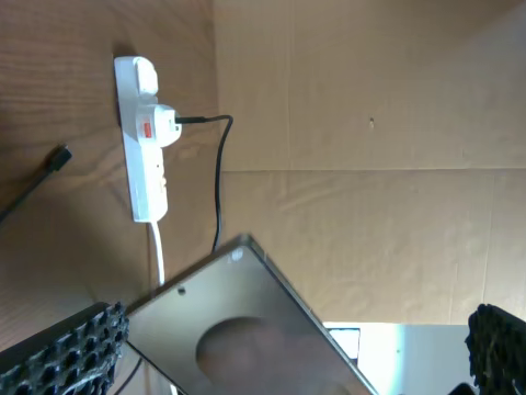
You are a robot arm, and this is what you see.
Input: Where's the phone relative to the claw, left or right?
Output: Left.
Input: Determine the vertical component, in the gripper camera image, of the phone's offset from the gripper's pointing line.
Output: Down 61 millimetres.
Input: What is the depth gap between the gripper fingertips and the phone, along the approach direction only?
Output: 53 millimetres.
